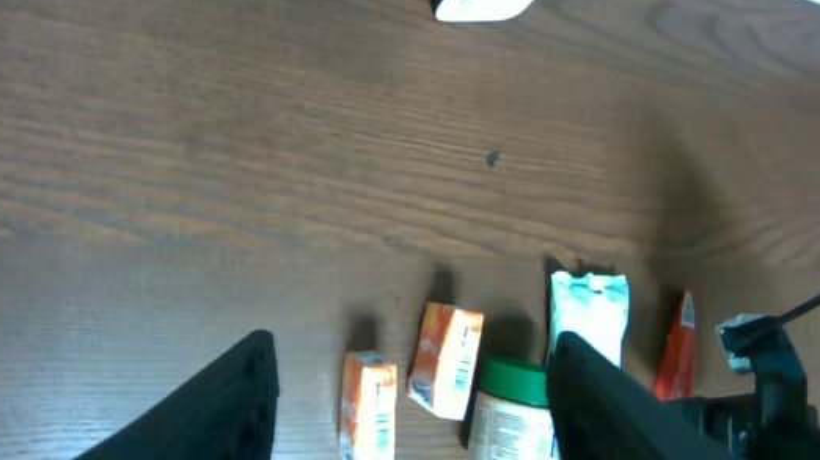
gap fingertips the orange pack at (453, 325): 278 mm.
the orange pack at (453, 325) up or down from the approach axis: Down.
